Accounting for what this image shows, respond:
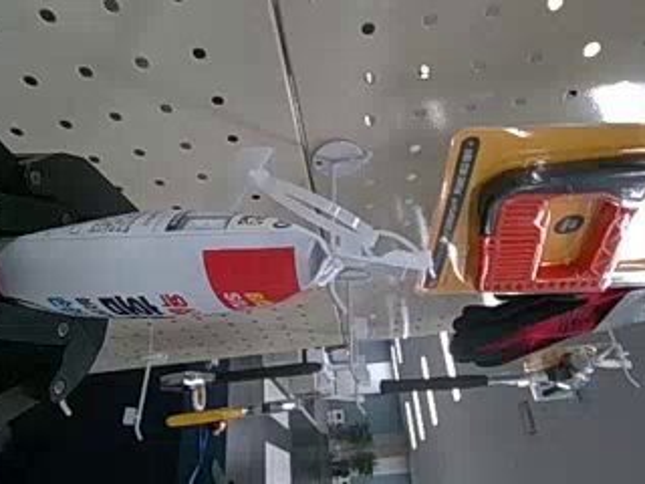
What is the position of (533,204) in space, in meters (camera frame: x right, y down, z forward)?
(0.096, -0.017, 0.201)

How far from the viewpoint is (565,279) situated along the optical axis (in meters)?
0.245

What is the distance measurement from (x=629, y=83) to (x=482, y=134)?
0.137 meters

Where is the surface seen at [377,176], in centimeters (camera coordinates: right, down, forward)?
(3.8, -4.5, 30.4)

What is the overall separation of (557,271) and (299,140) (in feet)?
0.549

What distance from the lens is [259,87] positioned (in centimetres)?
23.2

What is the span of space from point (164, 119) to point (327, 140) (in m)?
0.095

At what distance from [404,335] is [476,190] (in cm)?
44.0

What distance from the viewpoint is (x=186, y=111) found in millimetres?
241

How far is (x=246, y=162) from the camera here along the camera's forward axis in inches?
11.00

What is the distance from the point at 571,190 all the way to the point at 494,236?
0.039 m

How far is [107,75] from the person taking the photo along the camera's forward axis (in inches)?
8.56

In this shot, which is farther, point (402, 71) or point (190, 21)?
point (402, 71)

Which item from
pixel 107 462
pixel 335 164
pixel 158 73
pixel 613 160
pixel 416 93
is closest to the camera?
pixel 613 160

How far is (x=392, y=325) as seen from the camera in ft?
1.875

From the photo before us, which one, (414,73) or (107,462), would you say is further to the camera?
(107,462)

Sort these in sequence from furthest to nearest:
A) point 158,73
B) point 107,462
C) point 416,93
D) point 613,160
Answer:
point 107,462 → point 416,93 → point 158,73 → point 613,160

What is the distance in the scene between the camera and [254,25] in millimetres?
202

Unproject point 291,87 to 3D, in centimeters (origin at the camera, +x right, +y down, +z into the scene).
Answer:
(-1.7, -8.3, 23.5)

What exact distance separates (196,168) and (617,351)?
52.5 centimetres

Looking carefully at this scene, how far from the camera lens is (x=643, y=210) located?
22.5cm

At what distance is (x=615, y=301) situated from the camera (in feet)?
1.214
